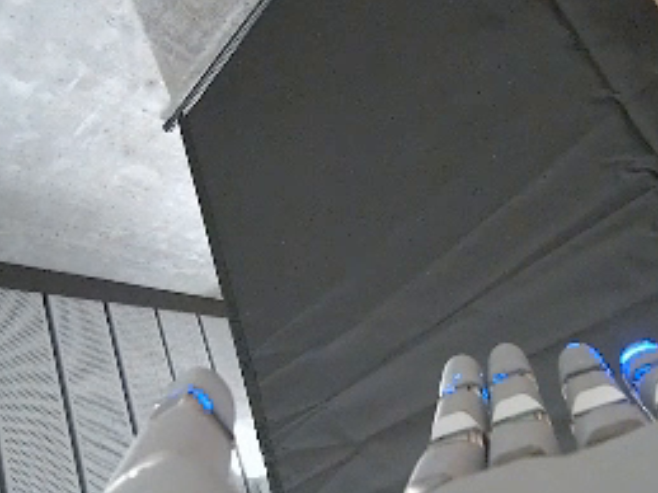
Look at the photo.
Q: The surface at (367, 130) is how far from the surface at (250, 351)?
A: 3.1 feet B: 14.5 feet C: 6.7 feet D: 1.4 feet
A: D
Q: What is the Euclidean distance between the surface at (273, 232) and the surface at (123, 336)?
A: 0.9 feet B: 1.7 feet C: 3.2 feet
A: C
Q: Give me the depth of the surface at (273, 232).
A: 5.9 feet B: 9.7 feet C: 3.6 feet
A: C
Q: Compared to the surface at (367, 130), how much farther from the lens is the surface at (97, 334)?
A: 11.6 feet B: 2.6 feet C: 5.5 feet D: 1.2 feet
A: B
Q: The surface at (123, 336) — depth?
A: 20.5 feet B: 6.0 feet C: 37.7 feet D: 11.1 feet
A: B
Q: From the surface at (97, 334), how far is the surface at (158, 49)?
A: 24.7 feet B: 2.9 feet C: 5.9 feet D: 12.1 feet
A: B
